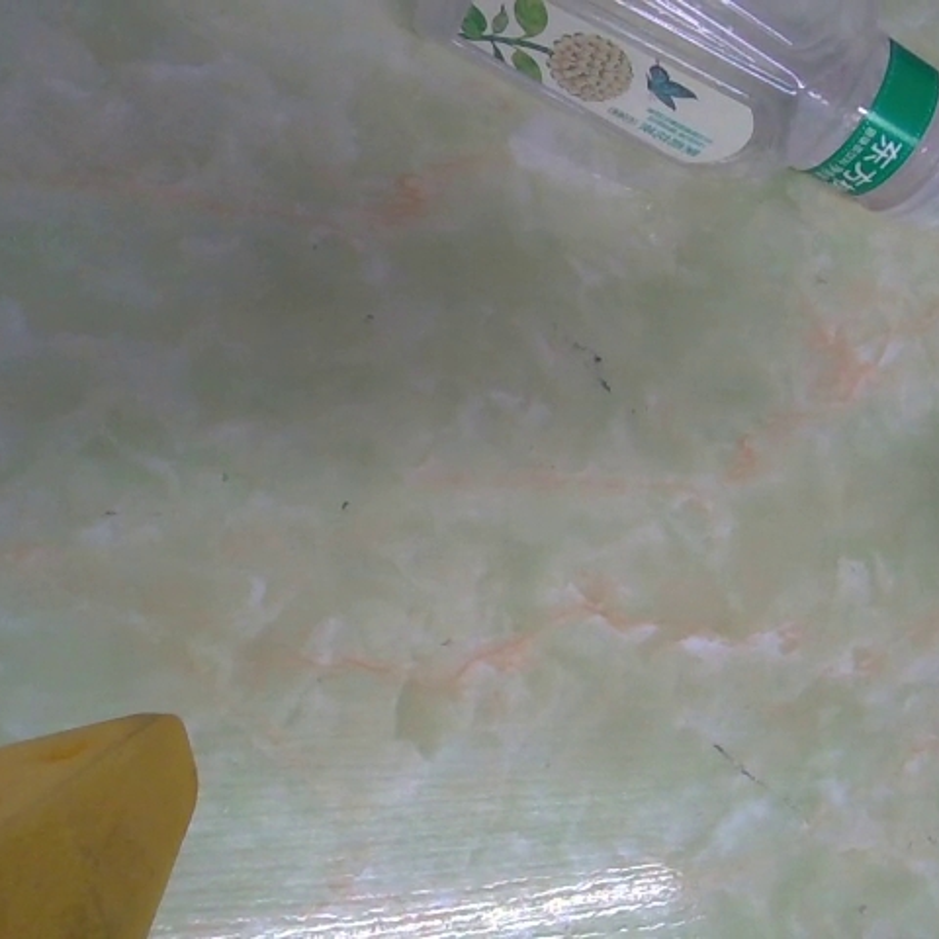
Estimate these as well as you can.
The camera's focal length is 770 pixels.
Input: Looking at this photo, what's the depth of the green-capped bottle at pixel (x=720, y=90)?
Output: 19 cm.
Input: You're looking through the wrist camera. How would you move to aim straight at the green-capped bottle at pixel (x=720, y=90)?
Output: 3 cm to the right / 6 cm up.
